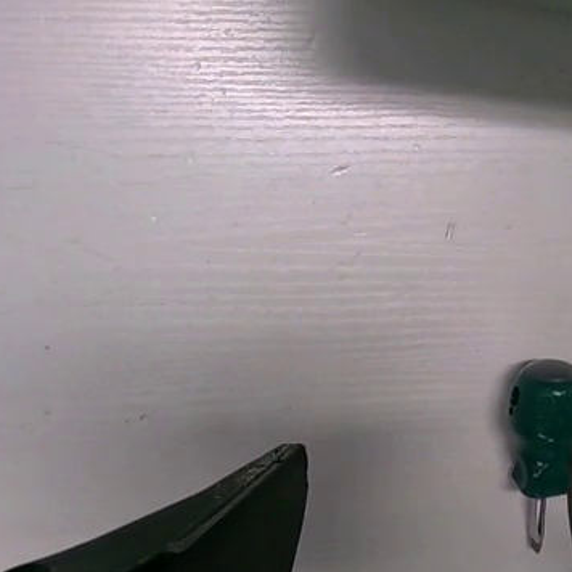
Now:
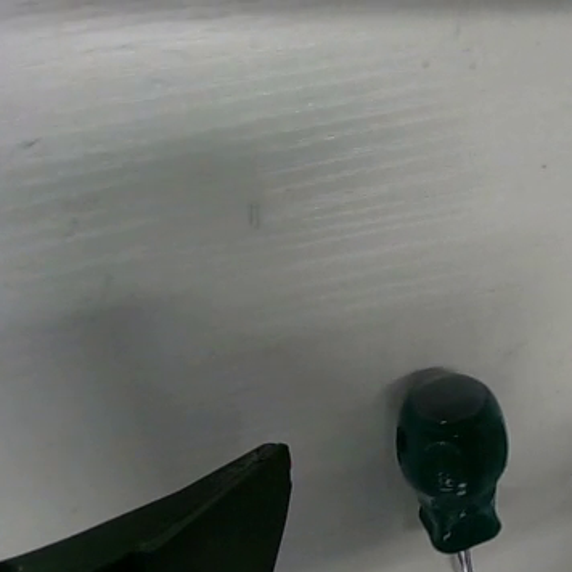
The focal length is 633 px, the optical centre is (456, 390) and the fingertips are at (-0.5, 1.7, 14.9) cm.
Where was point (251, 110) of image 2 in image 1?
[462, 170]
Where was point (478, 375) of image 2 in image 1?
out of view
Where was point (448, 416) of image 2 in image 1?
[550, 379]
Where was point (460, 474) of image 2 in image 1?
[551, 427]
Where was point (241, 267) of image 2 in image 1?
[433, 263]
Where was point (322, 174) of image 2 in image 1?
[493, 215]
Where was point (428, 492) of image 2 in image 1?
[527, 437]
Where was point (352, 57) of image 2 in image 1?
[525, 150]
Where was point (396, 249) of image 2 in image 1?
[528, 271]
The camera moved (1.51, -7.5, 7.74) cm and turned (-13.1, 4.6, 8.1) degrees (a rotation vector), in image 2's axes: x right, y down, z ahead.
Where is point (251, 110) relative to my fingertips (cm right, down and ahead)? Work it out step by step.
Same point in image 1: (462, 170)
Lens distortion: small
Corrected for the turn = (462, 170) rotated by (13.1, -4.6, -8.1) degrees = (363, -5)
Shift in y = -5 - 110 = -115 px
Pixels from centre = -5 - 390 = -395 px
Depth = (focal length * move down - pixels from centre * move ahead) / shift = (633 * (-7.5) - (-395) * 7.74) / (-115) = (-4747.5 - (-3057.3)) / (-115) = -1690.2 / (-115) = 14.7 cm
Right of the camera = (x - centre x) * depth / focal length = (251 - 456) * 14.7 / 633 = -4.8 cm
Down from the camera = (y - centre y) * depth / focal length = (110 - 390) * 14.7 / 633 = -6.5 cm
Offset = (right, down, depth) - fingertips = (-4.8, -6.5, 14.7) - (-0.5, 1.7, 14.9) = (-4.3, -8.2, -0.2) cm
If I closed now, would that point be between the fingertips? no
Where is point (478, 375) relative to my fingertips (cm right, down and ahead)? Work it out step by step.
Same point in image 1: out of view, so can't triangulate
Depth by eye: about 20.9 cm
Right of the camera = (x - centre x) * depth / focal length = (478 - 456) * 20.9 / 633 = 0.7 cm
Down from the camera = (y - centre y) * depth / focal length = (375 - 390) * 20.9 / 633 = -0.5 cm
Offset = (right, down, depth) - fingertips = (0.7, -0.5, 20.9) - (-0.5, 1.7, 14.9) = (1.2, -2.2, 6.0) cm
If I closed now, would that point be between the fingertips? no
